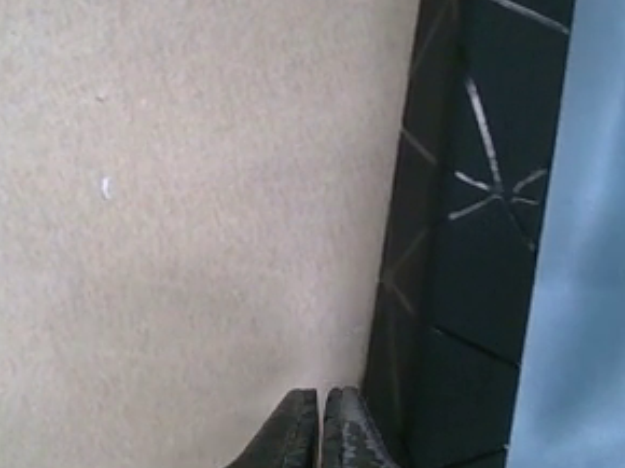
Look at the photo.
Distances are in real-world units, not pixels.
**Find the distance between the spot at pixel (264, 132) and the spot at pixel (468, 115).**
1.9 inches

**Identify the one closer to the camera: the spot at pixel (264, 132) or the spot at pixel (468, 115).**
the spot at pixel (468, 115)

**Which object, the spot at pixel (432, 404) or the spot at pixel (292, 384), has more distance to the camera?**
the spot at pixel (292, 384)

